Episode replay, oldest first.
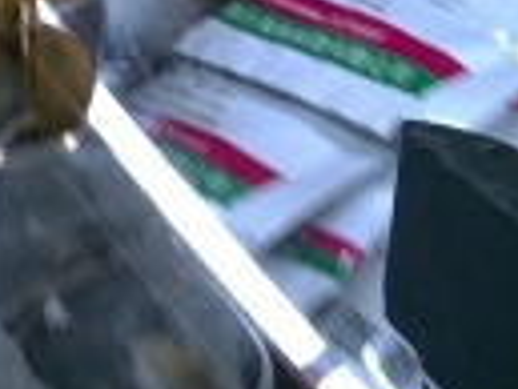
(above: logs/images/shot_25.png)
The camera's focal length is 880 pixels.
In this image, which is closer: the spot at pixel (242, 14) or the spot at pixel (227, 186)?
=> The spot at pixel (227, 186), I think.
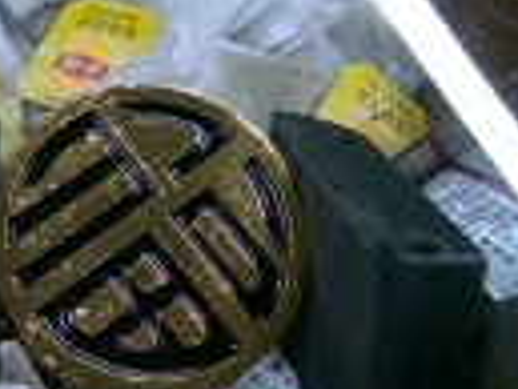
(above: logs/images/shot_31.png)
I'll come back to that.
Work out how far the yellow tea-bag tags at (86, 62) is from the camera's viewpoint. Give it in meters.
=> 0.200 meters from the camera.
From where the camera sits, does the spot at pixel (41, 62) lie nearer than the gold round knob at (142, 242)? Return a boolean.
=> false
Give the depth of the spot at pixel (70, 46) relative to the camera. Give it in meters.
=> It's 0.204 meters away.
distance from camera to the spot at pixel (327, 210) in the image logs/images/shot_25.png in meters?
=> About 0.155 meters from the camera.
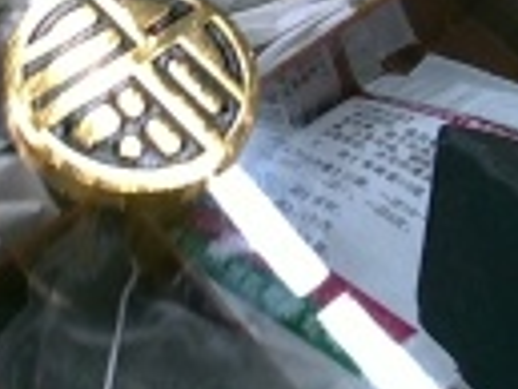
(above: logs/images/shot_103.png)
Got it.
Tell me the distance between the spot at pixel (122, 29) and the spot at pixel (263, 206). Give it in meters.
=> 0.064 meters or so.
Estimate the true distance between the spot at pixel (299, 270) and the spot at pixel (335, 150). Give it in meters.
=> It comes to 0.032 meters.
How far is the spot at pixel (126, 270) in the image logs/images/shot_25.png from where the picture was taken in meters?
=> Around 0.130 meters.
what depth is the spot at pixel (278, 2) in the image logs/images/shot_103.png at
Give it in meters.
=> Around 0.162 meters.
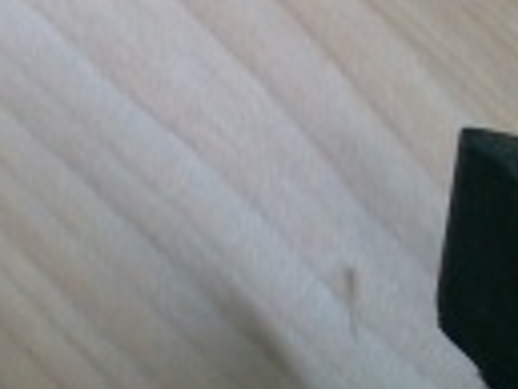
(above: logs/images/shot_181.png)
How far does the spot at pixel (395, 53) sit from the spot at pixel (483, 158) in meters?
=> They're about 0.060 meters apart.
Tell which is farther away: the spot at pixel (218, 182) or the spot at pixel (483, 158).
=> The spot at pixel (218, 182) lies farther out.
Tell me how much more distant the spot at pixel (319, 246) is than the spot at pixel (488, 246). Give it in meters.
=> I'd say 0.042 meters.
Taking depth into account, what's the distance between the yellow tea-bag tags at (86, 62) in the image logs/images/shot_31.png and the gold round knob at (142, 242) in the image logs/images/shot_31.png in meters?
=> Close to 0.119 meters.
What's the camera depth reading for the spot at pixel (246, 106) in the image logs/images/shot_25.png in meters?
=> Roughly 0.174 meters from the viewpoint.
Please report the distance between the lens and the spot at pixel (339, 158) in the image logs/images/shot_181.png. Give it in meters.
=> Somewhere near 0.142 meters.
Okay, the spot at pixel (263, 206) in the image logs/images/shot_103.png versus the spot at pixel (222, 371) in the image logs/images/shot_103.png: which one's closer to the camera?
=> That's the spot at pixel (222, 371) in the image logs/images/shot_103.png.
